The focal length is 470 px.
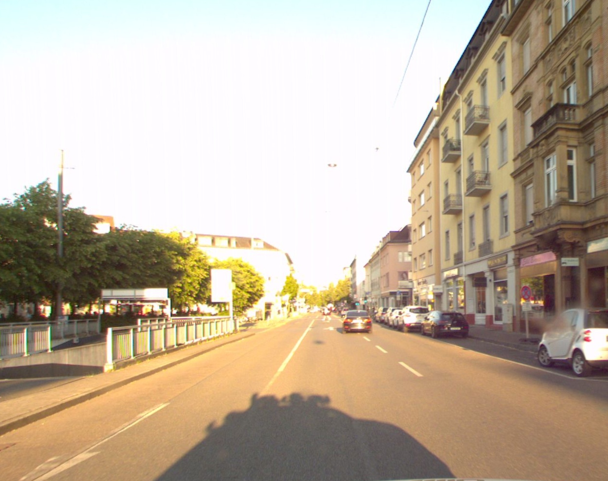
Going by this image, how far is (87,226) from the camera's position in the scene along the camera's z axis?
33535 millimetres

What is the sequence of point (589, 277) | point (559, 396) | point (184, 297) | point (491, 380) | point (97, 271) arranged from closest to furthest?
point (559, 396)
point (491, 380)
point (589, 277)
point (97, 271)
point (184, 297)

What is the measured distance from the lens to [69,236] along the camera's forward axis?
32.7 m

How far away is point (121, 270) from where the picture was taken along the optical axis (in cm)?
3695

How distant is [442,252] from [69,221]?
2529cm

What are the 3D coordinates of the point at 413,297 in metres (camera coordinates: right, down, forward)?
(14.38, 7.21, 60.09)

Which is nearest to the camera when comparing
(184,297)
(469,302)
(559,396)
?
(559,396)

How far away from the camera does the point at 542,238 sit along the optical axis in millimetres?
17930

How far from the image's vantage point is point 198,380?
11771 millimetres

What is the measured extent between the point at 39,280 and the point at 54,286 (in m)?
1.23

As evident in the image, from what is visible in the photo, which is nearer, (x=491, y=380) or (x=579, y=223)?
(x=491, y=380)

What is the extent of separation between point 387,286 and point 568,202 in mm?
59953

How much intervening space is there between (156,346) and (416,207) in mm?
37591

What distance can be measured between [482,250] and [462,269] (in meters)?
4.75

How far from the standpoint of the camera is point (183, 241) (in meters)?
43.8

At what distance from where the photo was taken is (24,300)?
31.5 metres

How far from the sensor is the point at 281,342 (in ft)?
74.4

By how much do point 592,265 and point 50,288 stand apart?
2941cm

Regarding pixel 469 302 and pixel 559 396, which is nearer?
pixel 559 396

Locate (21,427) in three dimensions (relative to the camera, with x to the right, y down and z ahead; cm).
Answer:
(-399, 279, 818)

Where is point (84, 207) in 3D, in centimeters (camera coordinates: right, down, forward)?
(-1261, -172, 3447)

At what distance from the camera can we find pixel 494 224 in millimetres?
26161

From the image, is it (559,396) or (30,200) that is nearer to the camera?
(559,396)
